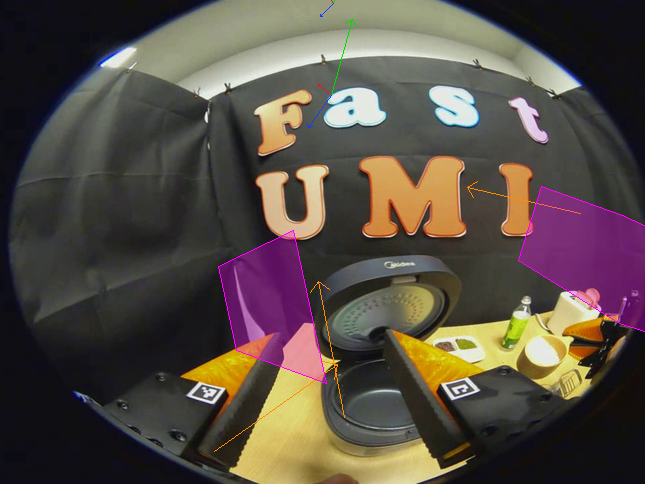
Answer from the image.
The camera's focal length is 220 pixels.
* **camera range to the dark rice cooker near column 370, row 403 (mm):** 317
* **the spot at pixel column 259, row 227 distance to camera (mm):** 993
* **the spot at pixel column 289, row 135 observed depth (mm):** 798
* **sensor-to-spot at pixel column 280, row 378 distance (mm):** 475
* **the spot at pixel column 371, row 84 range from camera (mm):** 623
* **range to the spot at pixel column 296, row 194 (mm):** 840
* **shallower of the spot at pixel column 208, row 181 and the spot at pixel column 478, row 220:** spot at pixel column 478, row 220
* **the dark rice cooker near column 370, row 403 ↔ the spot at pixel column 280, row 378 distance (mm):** 273
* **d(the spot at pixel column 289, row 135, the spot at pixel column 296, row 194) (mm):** 300
